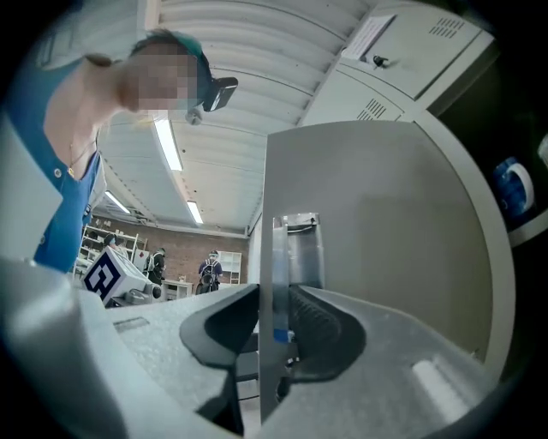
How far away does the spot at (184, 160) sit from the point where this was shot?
It's roughly 196.9cm from the lens.

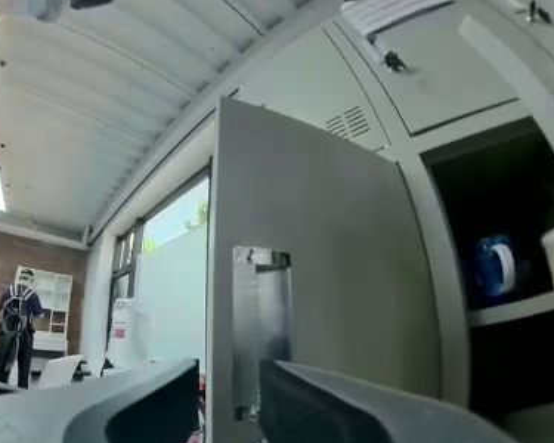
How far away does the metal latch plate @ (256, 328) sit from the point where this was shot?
It's roughly 12.4cm from the lens.

